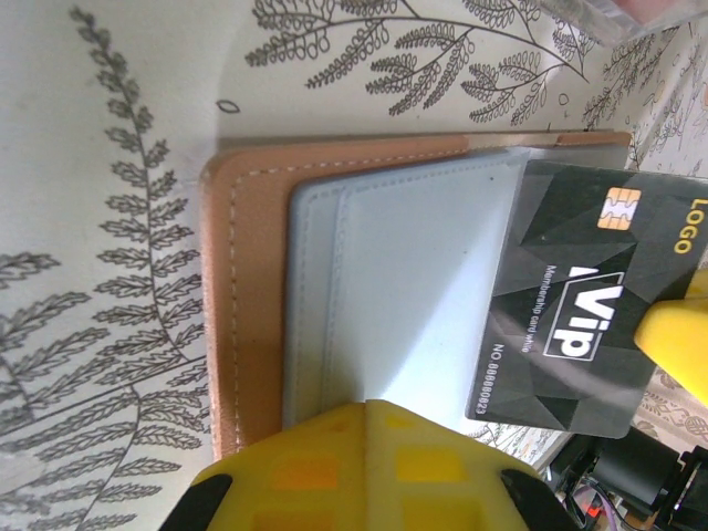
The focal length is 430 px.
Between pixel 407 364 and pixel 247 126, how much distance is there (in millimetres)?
64

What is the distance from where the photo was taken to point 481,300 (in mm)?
113

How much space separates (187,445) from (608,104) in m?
0.16

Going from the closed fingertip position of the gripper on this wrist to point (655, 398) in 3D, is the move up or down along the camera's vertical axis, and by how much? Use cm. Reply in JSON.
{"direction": "down", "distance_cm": 16.8}

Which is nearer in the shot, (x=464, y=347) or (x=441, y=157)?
(x=441, y=157)

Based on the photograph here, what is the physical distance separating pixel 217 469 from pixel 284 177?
0.148 feet

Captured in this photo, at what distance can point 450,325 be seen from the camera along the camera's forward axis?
10.7cm

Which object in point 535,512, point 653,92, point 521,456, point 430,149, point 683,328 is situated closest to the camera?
point 535,512

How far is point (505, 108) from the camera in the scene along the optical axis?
0.10m

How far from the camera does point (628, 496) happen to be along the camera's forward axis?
37.5cm

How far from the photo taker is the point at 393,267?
3.29 inches

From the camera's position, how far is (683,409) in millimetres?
630

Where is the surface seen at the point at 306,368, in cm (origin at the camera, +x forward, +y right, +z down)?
(7.7, -0.9, 1.8)

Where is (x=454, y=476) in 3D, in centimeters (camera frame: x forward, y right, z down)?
(6.9, 1.6, 3.4)

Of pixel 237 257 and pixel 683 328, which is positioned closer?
pixel 237 257

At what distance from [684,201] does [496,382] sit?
0.07 metres

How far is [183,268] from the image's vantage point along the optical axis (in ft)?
0.20

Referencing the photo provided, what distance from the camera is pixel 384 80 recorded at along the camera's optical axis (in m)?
0.07

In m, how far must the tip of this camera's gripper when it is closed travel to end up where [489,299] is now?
0.05

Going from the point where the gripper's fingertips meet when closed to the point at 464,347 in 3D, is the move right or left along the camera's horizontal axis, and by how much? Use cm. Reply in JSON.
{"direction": "right", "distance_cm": 2.7}

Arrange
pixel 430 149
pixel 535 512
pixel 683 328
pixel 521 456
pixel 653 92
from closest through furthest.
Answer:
pixel 535 512
pixel 430 149
pixel 683 328
pixel 653 92
pixel 521 456

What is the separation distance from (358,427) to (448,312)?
38 mm

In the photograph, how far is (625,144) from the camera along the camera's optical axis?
15.7cm

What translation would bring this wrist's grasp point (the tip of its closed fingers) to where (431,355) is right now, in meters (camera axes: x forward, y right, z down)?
(0.012, 0.016, -0.012)

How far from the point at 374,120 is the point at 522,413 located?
102mm

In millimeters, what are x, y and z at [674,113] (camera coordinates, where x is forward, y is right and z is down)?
(200, 148, -72)
